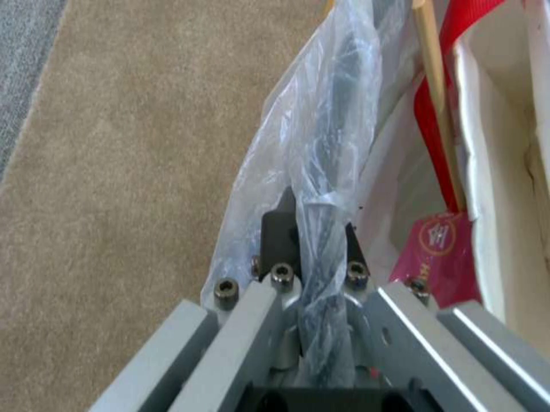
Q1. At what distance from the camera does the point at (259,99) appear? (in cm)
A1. Roughly 57.8cm from the viewpoint.

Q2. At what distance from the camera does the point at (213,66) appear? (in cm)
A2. Roughly 58.3cm from the viewpoint.

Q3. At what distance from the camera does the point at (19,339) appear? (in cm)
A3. Roughly 35.1cm from the viewpoint.

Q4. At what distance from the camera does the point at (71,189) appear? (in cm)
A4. Roughly 43.2cm from the viewpoint.

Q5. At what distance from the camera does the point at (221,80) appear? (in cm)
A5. Roughly 57.5cm from the viewpoint.

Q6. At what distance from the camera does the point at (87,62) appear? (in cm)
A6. Roughly 52.4cm from the viewpoint.

